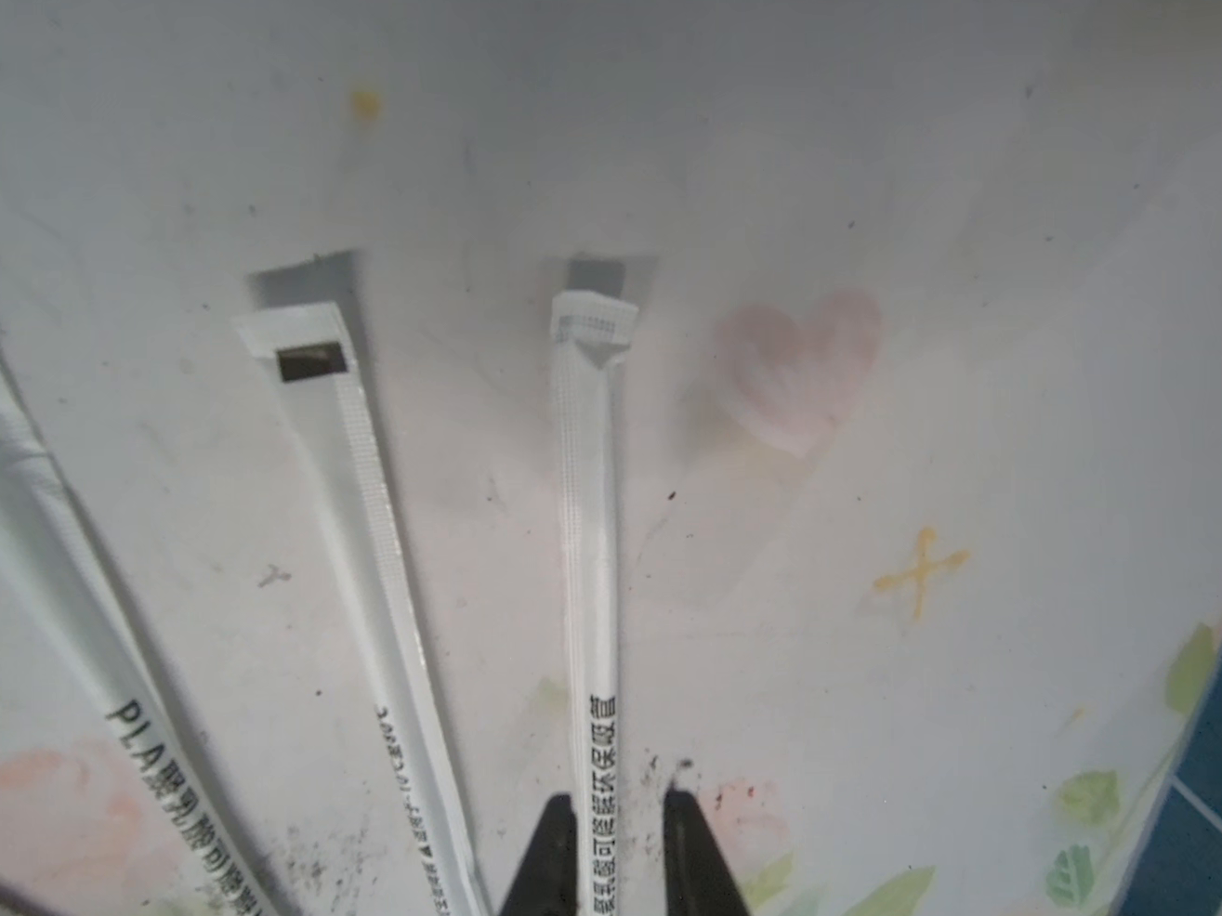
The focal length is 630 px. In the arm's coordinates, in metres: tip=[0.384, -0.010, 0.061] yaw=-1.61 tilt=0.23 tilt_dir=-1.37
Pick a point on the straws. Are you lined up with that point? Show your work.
Straws: at (588, 560)
Where the gripper would land: (562, 621)
Gap right in the picture ≈ 0.005 m
Gap up in the picture ≈ 0.013 m
Picture right, in the arm's axes = (cos(yaw), sin(yaw)) = (cos(-1.61), sin(-1.61)) = (-0.039, -0.999)
Picture up, in the arm's axes = (-sin(yaw), cos(yaw)) = (0.999, -0.039)
Move = gap right × picture right + gap up × picture up = 0.005 × (-0.039, -0.999) + 0.013 × (0.999, -0.039) = (0.013, -0.006) m
Goal = tip + move = (0.384, -0.010) + (0.013, -0.006) = (0.397, -0.016) m
Length of the move = √(0.013² + (-0.006)²) = 0.014 m
Lined up (within 0.02 m)? 0.014 < 0.02, so yes
